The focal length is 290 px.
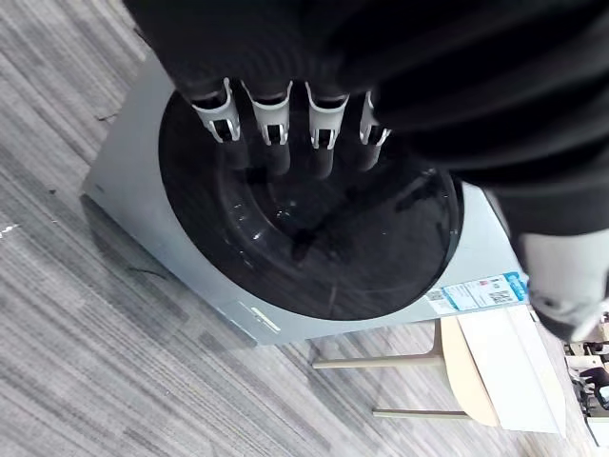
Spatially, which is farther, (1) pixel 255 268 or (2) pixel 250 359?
(2) pixel 250 359

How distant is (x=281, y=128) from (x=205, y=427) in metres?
0.719

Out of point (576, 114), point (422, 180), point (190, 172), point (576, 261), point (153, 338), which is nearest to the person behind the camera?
point (576, 114)

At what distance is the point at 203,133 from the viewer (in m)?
0.373

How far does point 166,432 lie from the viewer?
57.9cm

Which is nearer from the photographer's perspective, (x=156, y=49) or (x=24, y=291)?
(x=156, y=49)

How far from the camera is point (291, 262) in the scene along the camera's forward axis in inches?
19.36

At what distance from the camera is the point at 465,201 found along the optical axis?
0.316 metres

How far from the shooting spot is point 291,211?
0.439 m

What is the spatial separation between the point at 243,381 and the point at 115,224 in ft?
1.580

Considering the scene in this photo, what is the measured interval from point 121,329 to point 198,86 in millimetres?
656

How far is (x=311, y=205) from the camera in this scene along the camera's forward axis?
0.417 meters

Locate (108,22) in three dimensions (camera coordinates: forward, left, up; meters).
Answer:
(0.805, 0.569, 0.605)

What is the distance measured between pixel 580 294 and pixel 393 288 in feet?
0.976

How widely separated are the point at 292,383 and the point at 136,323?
1.497 ft

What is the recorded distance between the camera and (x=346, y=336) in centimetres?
105.4

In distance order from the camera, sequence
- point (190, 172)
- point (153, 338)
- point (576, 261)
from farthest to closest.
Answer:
point (153, 338) → point (190, 172) → point (576, 261)

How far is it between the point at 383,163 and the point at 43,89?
773 millimetres

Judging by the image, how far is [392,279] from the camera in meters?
0.424

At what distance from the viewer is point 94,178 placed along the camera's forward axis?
566 millimetres

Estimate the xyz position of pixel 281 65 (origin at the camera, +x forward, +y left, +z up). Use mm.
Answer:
(65, 7, 39)

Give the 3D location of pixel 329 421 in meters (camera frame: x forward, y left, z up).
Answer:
(0.881, -0.056, -0.561)

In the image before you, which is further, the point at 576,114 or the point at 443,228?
the point at 443,228
